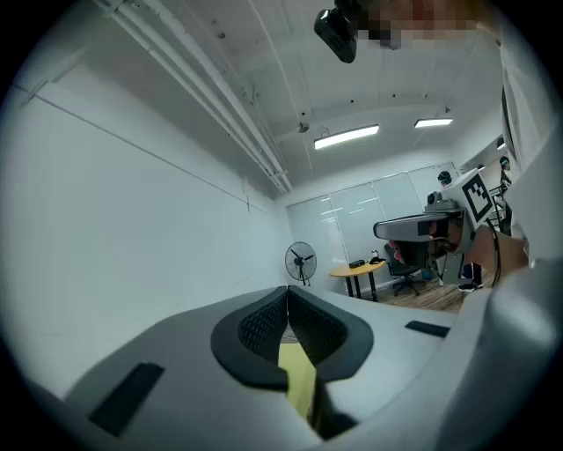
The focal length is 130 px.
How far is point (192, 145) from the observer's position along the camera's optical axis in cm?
112.2

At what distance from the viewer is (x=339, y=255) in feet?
9.04

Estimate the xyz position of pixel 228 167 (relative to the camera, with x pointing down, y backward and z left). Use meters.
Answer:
(-0.805, -1.761, 0.793)

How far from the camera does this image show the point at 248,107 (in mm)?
1388

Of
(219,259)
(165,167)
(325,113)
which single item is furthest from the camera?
(325,113)

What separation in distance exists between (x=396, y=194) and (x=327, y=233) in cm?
193.5

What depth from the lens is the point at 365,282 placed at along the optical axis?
2460 millimetres

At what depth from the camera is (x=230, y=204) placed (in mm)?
1553

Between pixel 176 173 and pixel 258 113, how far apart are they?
1.39 meters

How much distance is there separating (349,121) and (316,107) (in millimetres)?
757

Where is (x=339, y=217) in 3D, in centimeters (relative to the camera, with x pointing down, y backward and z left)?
(-14.3, -288.0, -129.0)

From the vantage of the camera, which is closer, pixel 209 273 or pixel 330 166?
pixel 209 273

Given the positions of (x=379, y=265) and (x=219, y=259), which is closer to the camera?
(x=219, y=259)

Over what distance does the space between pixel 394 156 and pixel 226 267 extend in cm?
431.1

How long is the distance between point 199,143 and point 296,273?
8.661 feet

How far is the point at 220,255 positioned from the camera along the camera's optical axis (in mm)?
1182

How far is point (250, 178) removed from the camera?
239.7cm

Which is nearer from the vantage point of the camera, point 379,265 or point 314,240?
point 379,265

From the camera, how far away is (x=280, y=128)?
2404mm

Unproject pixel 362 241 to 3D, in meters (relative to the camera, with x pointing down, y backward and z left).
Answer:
(0.405, -2.661, -1.755)

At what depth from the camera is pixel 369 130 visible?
1.69m

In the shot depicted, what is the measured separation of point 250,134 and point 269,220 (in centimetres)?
165.0

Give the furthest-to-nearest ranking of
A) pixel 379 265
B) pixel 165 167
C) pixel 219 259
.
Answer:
pixel 379 265 → pixel 219 259 → pixel 165 167
